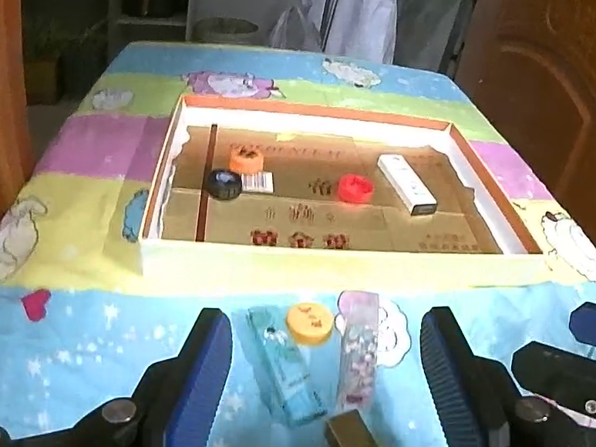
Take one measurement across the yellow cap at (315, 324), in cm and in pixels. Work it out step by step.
True size ~ 3.0 cm
Edges: (286, 322), (334, 326)
Apparent size = sqrt((334 - 286)**2 + (326 - 322)**2) = 48 px
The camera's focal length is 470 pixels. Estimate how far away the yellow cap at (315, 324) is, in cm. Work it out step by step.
Depth = focal length * true size / apparent size = 470 * 3.0 / 48 = 29.4 cm
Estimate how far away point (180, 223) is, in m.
0.343
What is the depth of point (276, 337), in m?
0.270
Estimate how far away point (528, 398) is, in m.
0.079
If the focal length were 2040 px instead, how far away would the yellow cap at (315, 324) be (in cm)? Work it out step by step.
Depth = focal length * true size / apparent size = 2040 * 3.0 / 48 = 127.5 cm
